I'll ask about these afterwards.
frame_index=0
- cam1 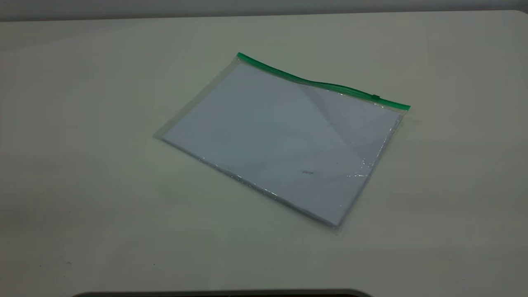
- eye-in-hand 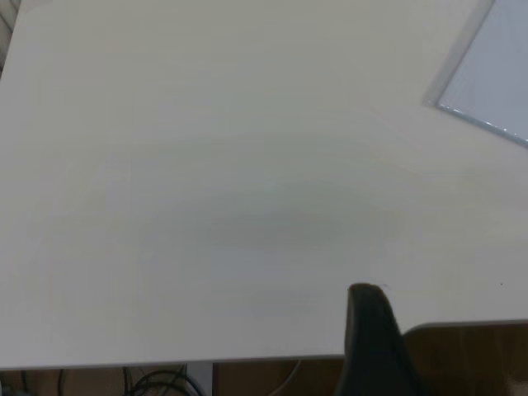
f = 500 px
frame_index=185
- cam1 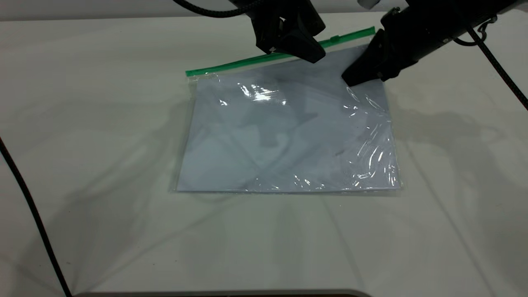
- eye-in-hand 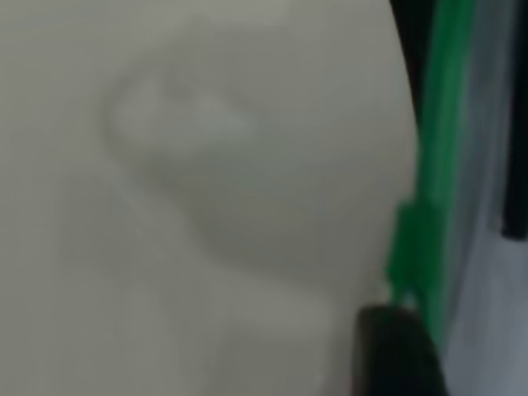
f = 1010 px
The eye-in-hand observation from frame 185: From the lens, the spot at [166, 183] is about 11.8 inches away.
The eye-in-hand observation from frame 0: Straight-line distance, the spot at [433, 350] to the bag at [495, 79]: 29.1 inches.
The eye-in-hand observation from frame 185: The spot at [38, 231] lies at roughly 11.7 inches from the camera.
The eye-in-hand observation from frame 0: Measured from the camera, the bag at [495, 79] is 22.1 inches away.
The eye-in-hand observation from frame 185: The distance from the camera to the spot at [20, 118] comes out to 12.3 inches.
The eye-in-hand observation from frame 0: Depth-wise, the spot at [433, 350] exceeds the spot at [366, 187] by 24.1 inches.
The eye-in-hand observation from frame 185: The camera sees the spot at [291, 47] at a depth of 12.5 inches.
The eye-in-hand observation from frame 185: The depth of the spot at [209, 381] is 10.9 inches.
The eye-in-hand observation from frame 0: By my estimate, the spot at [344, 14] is 24.1 inches from the camera.
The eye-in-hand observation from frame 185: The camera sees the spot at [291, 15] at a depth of 12.7 inches.
